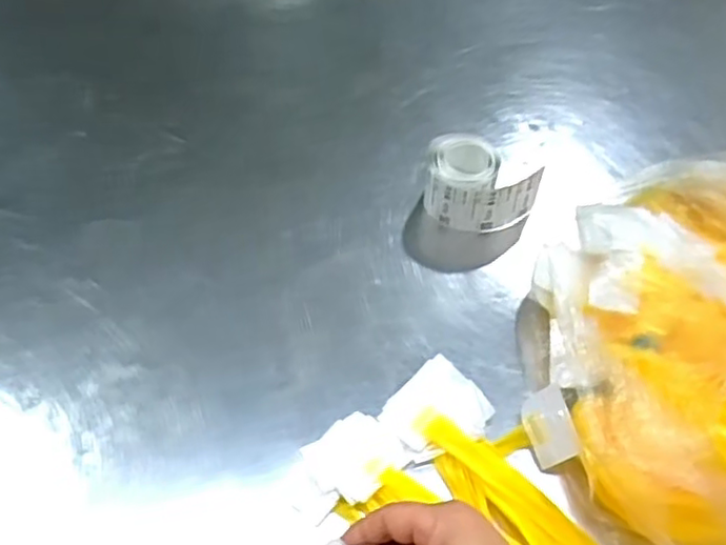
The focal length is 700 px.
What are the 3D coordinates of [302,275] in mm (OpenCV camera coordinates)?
(-57, 2, 659)

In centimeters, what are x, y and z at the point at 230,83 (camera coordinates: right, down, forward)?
(-15.3, -21.9, 80.9)

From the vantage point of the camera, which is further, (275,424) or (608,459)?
(275,424)

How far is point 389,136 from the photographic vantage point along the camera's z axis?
0.76m

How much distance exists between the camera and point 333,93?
798 mm

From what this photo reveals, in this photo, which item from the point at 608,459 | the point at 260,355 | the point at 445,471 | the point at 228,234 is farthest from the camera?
the point at 228,234

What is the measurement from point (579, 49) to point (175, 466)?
69.4 centimetres

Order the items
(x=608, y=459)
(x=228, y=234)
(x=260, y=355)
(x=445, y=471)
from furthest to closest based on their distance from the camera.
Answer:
(x=228, y=234) → (x=260, y=355) → (x=445, y=471) → (x=608, y=459)

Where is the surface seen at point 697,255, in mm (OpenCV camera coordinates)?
(293, -15, 612)

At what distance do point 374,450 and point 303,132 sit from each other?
368 millimetres

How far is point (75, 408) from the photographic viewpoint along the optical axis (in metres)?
0.59

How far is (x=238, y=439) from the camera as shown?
57.4 cm

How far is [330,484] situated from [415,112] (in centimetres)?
43.5

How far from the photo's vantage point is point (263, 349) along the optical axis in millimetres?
620

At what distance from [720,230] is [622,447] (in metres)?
0.25

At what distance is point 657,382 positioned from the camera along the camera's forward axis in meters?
0.49

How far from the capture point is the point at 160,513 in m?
0.54

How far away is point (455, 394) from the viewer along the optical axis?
0.57 metres

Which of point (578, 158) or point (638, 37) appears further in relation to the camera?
point (638, 37)

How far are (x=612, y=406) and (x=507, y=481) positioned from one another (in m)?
0.10

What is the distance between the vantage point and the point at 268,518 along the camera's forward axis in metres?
0.53

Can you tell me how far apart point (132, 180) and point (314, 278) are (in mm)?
225

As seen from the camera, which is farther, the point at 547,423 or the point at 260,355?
the point at 260,355
